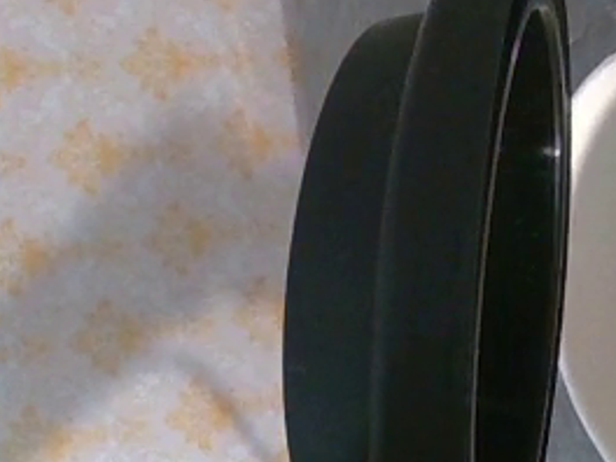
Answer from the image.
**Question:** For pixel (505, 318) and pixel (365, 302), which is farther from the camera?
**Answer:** Pixel (505, 318)

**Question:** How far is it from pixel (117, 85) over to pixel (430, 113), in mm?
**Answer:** 688 mm

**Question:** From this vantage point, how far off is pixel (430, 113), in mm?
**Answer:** 91 mm

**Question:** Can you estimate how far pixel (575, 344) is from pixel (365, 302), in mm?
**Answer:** 105 mm

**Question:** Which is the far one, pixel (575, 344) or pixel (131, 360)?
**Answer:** Pixel (131, 360)

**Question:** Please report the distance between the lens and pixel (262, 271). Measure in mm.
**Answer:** 775 mm

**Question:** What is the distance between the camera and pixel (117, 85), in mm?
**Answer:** 752 mm

